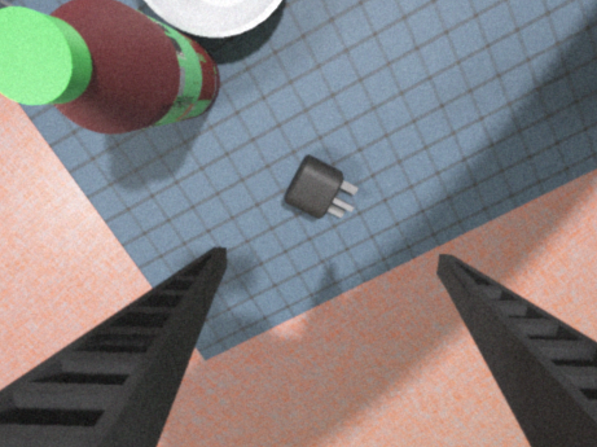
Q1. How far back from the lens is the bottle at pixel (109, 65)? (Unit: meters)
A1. ~0.152 meters

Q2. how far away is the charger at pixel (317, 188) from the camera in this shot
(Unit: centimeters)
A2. ~28.9 centimeters

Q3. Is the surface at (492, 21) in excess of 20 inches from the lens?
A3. no

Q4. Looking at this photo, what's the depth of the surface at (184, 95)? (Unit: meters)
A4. ~0.211 meters

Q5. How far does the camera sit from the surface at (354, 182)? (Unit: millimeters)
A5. ~320 millimeters

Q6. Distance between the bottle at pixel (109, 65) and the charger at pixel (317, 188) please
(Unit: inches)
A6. ~6.6 inches

